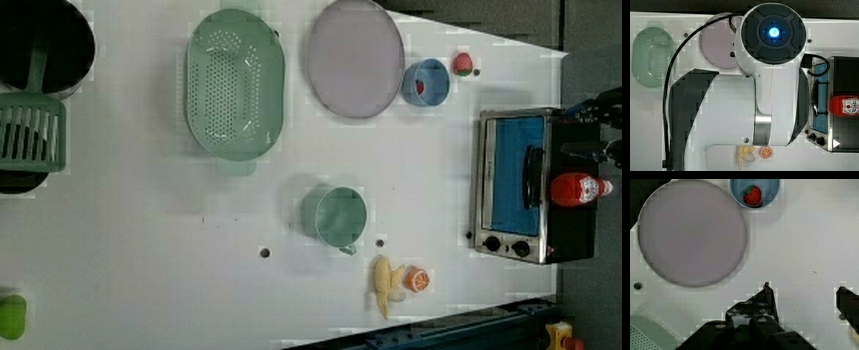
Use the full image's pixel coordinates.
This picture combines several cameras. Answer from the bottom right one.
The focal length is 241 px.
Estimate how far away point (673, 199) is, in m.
0.52
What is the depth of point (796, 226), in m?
0.56
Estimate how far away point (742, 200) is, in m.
0.54
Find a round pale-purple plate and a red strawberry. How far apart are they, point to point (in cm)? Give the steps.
Round pale-purple plate: pixel (692, 233), depth ≈ 53.8 cm
Red strawberry: pixel (753, 197), depth ≈ 52.7 cm
Gap in the image plane ≈ 15.8 cm
Depth gap = 53.8 - 52.7 = 1.1 cm
Distance = sqrt(gap in the image plane^2 + depth gap^2) = sqrt(15.8^2 + 1.1^2) = 15.8 cm
